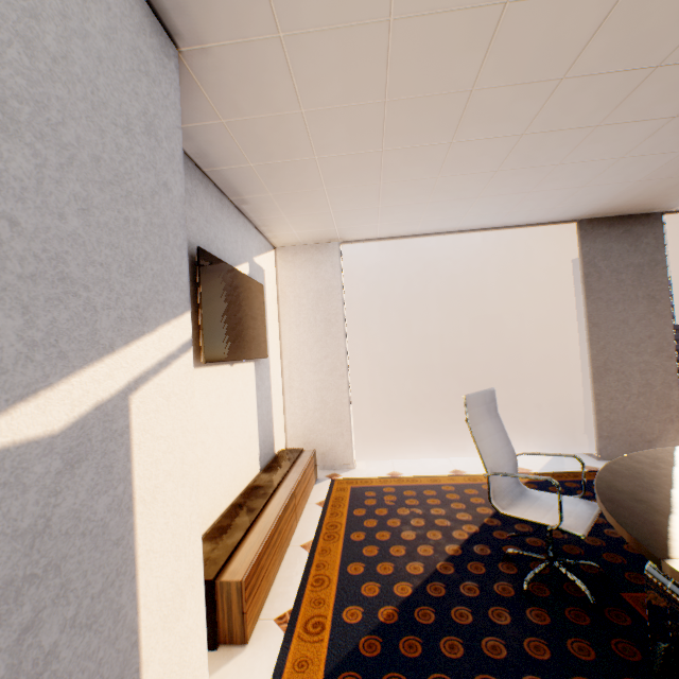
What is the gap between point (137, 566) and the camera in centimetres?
112

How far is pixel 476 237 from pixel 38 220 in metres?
4.83

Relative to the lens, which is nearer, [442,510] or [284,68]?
[284,68]

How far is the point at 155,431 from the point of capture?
1256 mm

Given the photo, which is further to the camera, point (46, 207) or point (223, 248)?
point (223, 248)

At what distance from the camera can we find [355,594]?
2.14m

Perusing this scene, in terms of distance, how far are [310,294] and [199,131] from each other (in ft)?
8.35

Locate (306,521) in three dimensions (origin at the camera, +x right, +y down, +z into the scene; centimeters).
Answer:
(-31, 167, 312)

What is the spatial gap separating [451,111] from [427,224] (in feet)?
6.54

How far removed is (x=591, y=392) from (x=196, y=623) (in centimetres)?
469

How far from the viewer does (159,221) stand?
1.37 m

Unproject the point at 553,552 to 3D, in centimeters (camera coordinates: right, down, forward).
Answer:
(137, 136, 218)

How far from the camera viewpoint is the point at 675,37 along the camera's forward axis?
170cm

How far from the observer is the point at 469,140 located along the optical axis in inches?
96.8

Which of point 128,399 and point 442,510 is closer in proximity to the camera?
point 128,399

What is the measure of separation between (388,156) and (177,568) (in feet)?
9.23

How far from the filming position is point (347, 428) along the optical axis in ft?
14.6

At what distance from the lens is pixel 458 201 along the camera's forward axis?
11.5 feet

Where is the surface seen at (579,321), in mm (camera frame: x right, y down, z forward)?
(3086, -225, 4359)

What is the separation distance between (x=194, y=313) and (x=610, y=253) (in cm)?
485

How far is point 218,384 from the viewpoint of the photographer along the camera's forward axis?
2.67 metres

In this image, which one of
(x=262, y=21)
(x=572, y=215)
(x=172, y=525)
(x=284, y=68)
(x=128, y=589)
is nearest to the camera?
(x=128, y=589)

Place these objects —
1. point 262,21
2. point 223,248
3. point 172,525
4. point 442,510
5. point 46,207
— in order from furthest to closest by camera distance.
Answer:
point 442,510 → point 223,248 → point 262,21 → point 172,525 → point 46,207
